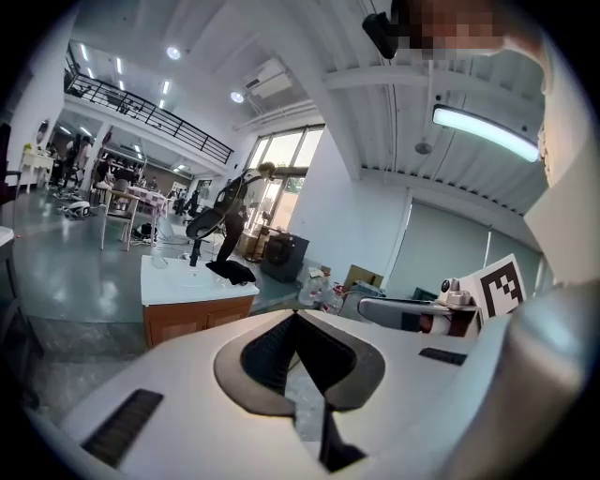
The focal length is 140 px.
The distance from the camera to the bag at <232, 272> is 82.9 centimeters.
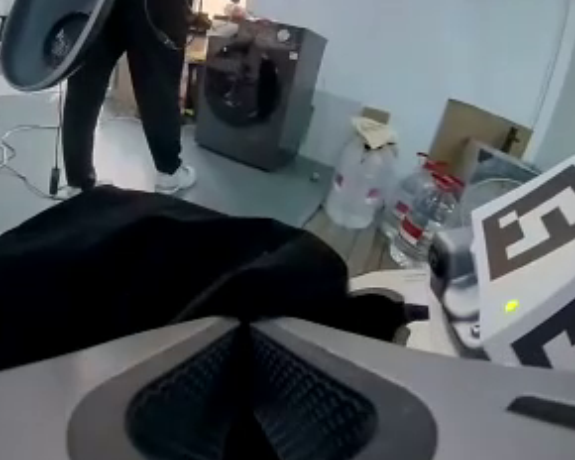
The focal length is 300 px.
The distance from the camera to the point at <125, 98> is 215.8 centimeters.
